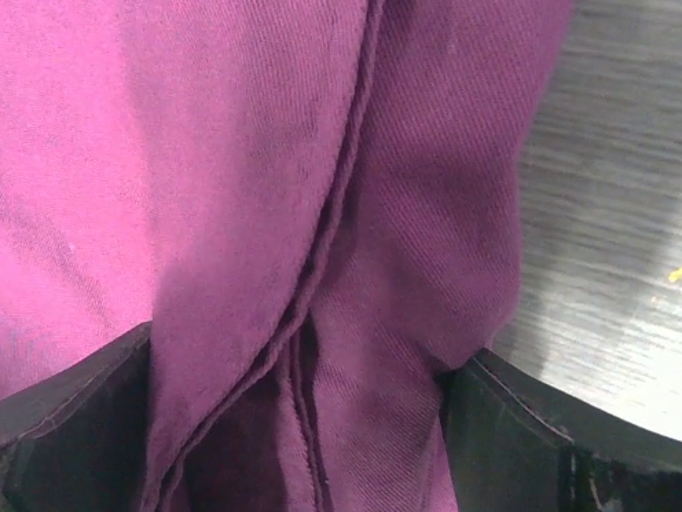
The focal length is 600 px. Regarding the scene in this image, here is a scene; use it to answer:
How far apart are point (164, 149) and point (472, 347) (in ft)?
0.273

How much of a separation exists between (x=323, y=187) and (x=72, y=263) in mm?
91

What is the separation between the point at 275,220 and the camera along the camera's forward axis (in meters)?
0.117

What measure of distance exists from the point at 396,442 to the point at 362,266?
4.0cm

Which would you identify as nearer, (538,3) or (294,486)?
(538,3)

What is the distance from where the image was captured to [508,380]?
107mm

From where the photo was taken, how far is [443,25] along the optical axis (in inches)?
4.04

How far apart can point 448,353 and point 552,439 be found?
45 mm

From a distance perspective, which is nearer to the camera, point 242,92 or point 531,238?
point 242,92

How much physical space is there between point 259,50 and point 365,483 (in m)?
0.092

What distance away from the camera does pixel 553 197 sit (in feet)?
0.533

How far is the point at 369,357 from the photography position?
0.405ft

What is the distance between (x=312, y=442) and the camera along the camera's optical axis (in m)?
0.127

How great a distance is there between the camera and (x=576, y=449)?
7.5 centimetres

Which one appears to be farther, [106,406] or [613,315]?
[613,315]

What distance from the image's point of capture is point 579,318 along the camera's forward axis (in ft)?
0.560

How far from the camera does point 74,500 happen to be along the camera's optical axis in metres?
0.091

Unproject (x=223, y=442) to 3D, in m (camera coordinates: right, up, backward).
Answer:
(-0.026, -0.042, -0.131)

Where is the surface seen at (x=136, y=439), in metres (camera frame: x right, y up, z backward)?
(-0.043, -0.039, -0.123)

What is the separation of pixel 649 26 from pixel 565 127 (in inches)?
1.10

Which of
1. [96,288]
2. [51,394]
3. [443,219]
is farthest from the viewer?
[96,288]

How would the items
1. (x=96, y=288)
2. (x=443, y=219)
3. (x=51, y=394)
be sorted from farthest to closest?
(x=96, y=288), (x=443, y=219), (x=51, y=394)

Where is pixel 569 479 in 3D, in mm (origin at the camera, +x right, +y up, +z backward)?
(29, -28, -75)
